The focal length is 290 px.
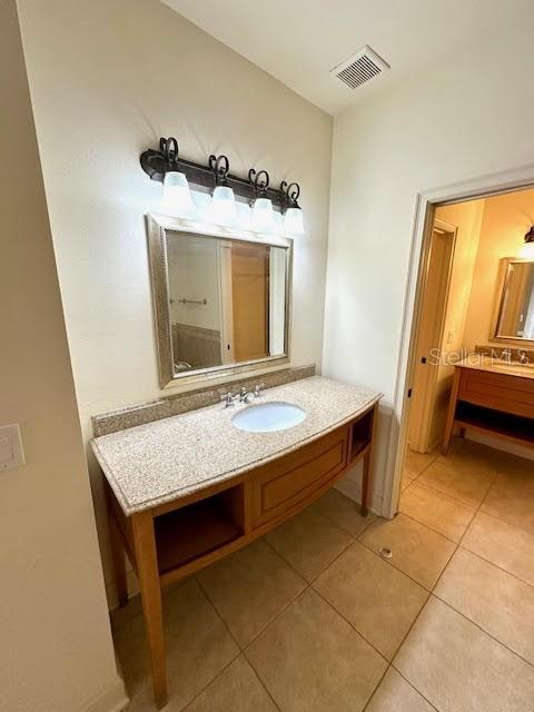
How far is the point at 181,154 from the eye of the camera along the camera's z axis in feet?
4.10

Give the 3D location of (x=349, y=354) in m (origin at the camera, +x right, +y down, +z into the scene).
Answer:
(0.56, -0.01, 1.95)

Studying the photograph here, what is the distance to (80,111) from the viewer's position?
1.01m

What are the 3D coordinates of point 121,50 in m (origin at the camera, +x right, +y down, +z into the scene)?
(-0.54, -1.13, 1.06)

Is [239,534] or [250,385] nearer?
[239,534]

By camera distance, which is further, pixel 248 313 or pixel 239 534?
pixel 248 313

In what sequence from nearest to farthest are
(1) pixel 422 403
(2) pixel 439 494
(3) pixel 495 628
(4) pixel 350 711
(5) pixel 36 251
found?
(5) pixel 36 251, (4) pixel 350 711, (3) pixel 495 628, (2) pixel 439 494, (1) pixel 422 403

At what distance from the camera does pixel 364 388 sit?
184 centimetres

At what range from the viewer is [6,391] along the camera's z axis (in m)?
0.69

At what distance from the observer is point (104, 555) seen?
1315mm

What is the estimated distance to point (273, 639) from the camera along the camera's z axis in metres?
1.24

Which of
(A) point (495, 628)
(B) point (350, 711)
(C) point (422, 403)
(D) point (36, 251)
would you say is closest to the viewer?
(D) point (36, 251)

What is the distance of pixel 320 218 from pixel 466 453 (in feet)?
8.13

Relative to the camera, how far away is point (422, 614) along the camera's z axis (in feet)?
4.40

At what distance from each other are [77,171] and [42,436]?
2.99 ft

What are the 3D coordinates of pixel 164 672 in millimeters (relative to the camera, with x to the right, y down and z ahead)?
(-364, 1120, 1015)

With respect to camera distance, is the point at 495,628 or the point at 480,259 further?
the point at 480,259

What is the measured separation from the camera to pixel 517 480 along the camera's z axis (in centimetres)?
230

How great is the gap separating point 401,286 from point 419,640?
1.68 meters

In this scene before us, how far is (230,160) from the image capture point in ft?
4.62

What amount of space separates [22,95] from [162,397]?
3.49 feet

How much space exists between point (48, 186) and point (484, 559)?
2.70 m

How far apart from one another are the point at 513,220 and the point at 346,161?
5.83ft
